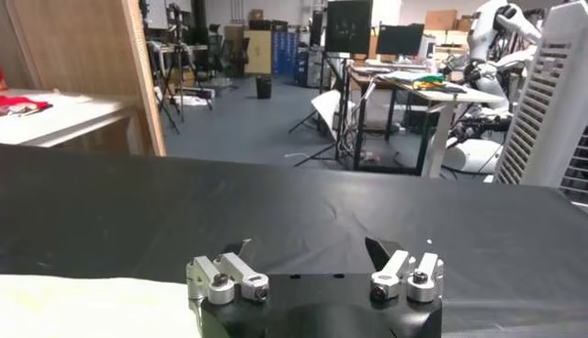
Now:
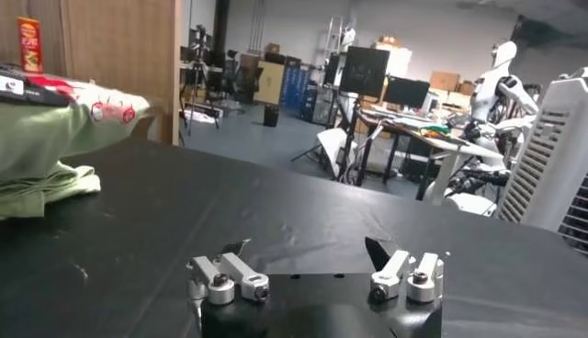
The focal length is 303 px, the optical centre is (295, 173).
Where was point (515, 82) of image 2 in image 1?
[515, 11]
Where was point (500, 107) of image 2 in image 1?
[500, 42]
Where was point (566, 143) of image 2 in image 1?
[568, 80]
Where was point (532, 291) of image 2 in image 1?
[522, 276]
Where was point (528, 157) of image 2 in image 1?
[530, 97]
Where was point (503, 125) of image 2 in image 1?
[505, 61]
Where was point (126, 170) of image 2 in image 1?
[77, 198]
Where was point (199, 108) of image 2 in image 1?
[190, 92]
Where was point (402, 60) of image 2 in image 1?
[393, 4]
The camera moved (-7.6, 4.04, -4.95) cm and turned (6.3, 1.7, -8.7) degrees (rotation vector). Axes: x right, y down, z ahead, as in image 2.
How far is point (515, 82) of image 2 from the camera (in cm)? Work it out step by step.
Match in image 1: (515, 11)
Lens distortion: small
With the camera's turn undone = (515, 11) rotated by (-6.3, -1.7, 8.7) degrees = (510, 86)
Disparity in x = 510 - 515 = -5 px, too small to triangulate
Depth by eye ≈ 221.7 cm
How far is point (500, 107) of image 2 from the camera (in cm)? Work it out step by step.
Match in image 1: (500, 42)
Lens distortion: small
With the camera's turn undone = (500, 42) rotated by (-6.3, -1.7, 8.7) degrees = (494, 111)
Disparity in x = 494 - 500 = -6 px, too small to triangulate
Depth by eye ≈ 242.1 cm
